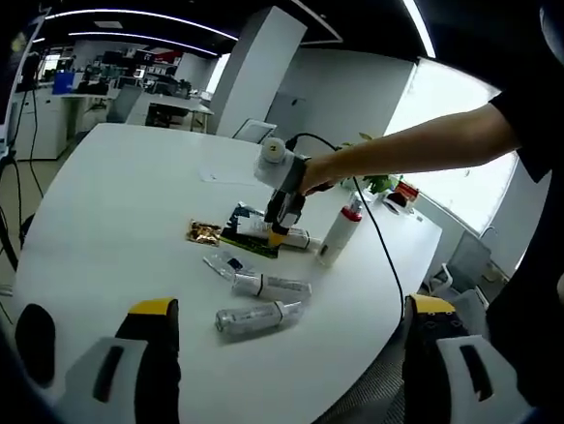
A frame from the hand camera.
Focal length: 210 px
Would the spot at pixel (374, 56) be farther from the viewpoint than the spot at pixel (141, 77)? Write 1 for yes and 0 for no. 0
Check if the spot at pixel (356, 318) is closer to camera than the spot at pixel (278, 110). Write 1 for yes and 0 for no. 1
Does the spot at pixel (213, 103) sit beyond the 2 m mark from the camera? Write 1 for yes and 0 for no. 1
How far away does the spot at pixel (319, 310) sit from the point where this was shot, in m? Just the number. 0.31
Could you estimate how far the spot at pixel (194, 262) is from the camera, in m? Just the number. 0.30
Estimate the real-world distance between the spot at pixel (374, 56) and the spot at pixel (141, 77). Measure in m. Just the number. 4.84
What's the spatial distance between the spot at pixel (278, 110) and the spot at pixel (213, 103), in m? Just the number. 1.42
